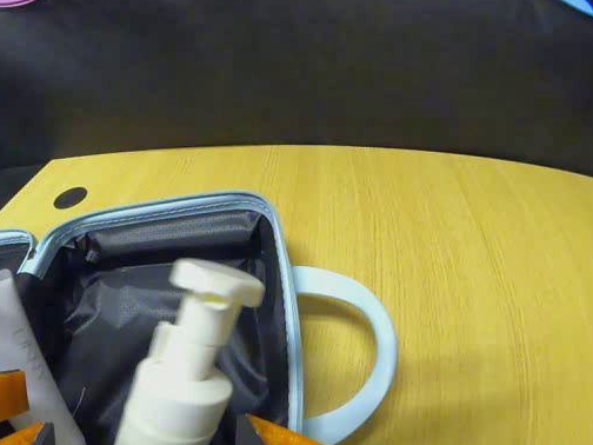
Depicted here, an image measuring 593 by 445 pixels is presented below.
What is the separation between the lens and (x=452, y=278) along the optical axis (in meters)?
0.38

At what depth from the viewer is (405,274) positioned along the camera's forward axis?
38.4 cm

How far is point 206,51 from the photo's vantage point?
47.2cm

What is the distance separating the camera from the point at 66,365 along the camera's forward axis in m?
0.28

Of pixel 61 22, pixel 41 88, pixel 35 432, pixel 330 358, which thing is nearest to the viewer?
pixel 35 432

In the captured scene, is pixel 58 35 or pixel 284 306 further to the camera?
pixel 58 35

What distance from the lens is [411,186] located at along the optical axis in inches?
19.34

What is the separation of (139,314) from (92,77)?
0.42 m

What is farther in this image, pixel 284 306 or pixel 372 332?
pixel 372 332

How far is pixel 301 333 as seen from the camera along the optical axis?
337 mm

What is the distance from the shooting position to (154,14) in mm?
425

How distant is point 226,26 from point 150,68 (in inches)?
5.41

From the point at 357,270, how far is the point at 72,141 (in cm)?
52.8

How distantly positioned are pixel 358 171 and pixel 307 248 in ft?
0.56

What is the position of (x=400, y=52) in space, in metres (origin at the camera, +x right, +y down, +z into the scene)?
(0.169, -0.257, 0.462)

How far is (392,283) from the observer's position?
376mm

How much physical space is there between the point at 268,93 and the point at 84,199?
342mm

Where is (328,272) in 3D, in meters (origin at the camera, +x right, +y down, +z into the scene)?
(0.029, 0.047, 0.327)

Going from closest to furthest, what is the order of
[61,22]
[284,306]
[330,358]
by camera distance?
[284,306]
[330,358]
[61,22]

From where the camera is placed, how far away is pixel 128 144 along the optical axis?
581 millimetres

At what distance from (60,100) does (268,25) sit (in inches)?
14.25

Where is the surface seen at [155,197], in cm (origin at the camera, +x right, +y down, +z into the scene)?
(-19.8, -4.3, 51.3)
